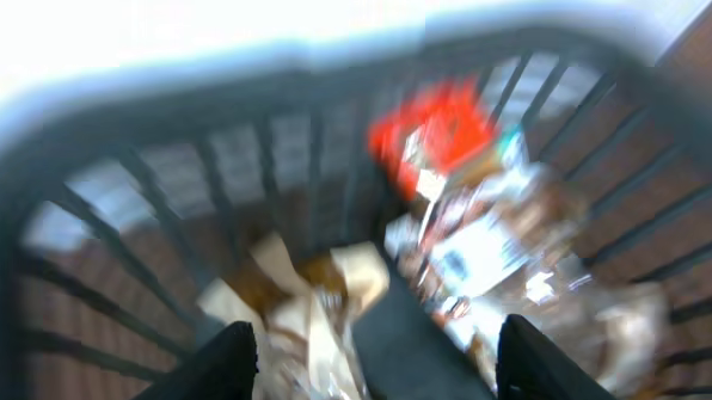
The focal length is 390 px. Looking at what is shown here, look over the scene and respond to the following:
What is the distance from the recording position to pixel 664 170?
0.287 m

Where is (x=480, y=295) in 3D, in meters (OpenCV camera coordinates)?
(0.083, 0.063, 0.257)

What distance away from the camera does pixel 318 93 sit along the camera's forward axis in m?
0.240

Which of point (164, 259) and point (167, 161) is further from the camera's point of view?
point (164, 259)

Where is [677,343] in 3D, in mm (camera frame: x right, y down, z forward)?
(255, 114, 306)

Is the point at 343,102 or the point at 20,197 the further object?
the point at 343,102

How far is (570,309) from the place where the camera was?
0.247 metres

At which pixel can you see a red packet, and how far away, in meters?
[431, 141], 0.283 meters

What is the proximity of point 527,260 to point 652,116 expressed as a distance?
0.147m

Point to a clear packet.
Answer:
[491,248]

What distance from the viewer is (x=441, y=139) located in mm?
284

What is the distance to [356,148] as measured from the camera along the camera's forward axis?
0.294 meters

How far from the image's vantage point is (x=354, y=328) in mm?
397

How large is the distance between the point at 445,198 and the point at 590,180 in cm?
15.8

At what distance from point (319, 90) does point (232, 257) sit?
163 mm

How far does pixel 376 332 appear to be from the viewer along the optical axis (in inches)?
15.72

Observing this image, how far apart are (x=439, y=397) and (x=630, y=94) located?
30.8cm

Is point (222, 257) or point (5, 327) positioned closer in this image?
point (5, 327)

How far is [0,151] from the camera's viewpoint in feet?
0.532

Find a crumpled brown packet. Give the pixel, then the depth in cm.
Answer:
(307,307), 28.6 cm
